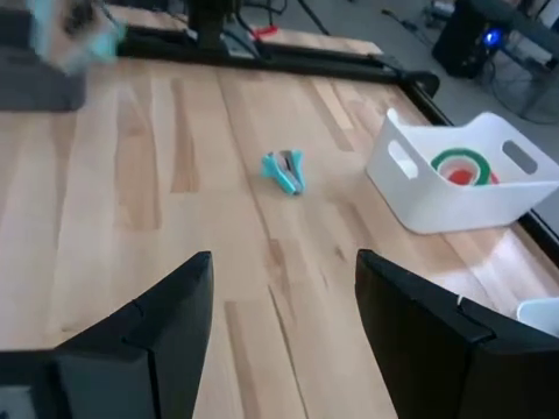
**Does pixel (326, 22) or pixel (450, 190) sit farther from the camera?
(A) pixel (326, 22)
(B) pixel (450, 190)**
(A)

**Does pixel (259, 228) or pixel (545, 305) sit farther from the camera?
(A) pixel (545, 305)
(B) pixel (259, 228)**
(B)

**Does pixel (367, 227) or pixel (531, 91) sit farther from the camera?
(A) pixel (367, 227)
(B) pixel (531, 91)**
(B)

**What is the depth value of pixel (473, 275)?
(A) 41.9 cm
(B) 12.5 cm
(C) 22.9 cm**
(A)

